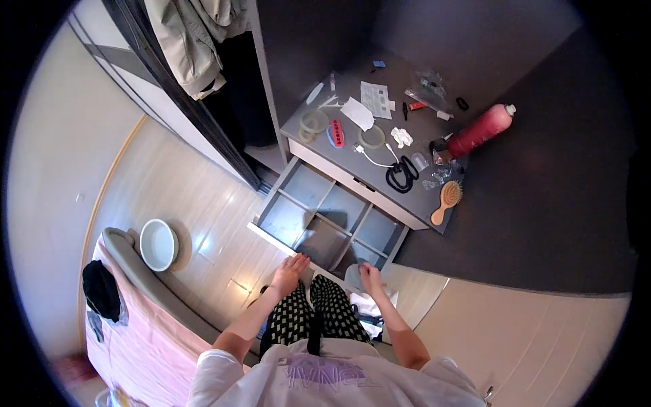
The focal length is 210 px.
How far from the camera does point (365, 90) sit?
515mm

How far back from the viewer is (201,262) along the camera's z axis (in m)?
1.310

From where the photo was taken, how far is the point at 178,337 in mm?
863

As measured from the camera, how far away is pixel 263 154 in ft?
3.142

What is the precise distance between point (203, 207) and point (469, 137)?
1577 millimetres

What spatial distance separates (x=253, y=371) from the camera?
22.8 centimetres

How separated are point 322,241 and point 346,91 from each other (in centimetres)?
48.5

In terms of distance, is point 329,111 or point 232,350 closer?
point 232,350

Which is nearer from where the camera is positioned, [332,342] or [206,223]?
[332,342]

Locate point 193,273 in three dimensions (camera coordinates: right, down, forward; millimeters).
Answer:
(-1000, 518, 1290)

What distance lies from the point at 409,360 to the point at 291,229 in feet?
1.827

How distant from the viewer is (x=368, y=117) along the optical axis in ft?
1.612

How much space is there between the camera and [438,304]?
1203mm

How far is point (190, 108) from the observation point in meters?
0.471

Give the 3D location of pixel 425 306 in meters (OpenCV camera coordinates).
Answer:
(0.761, 0.781, 1.346)

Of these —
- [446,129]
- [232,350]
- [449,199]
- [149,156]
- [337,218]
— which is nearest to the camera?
[232,350]

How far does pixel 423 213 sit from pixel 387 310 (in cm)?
26.3

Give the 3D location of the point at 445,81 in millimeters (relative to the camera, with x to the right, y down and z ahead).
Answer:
(405, -419, 538)

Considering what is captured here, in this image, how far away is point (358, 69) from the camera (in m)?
0.526

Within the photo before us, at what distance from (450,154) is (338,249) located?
47.4cm

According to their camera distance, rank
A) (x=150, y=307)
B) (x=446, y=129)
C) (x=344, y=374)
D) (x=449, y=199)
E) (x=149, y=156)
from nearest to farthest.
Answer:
(x=344, y=374) < (x=449, y=199) < (x=446, y=129) < (x=150, y=307) < (x=149, y=156)

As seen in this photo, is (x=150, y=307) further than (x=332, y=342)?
Yes

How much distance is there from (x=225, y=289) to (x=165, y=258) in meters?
0.529
